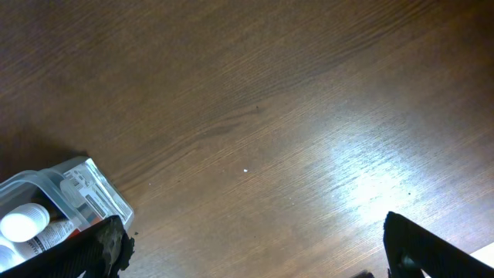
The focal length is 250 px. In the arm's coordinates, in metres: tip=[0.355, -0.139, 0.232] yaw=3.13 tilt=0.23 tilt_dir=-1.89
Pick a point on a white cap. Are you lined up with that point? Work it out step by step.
White cap: at (26, 220)
Where the gripper would land: (232, 126)
Gap right in the image: about -0.186 m
Gap up in the image: about -0.065 m
Image right, in the arm's axes = (cos(yaw), sin(yaw)) = (cos(3.13), sin(3.13)) = (-1.000, 0.012)
Image up, in the arm's axes = (-sin(yaw), cos(yaw)) = (-0.012, -1.000)
Move = gap right * image right + gap up * image up = -0.186 * (-1.000, 0.012) + (-0.065) * (-0.012, -1.000) = (0.187, 0.063) m
Goal = tip + move = (0.355, -0.139) + (0.187, 0.063) = (0.542, -0.076) m
Distance to move = sqrt(0.187^2 + 0.063^2) = 0.197 m
Lined up (within 0.02 m)? 0.197 >= 0.02, so no
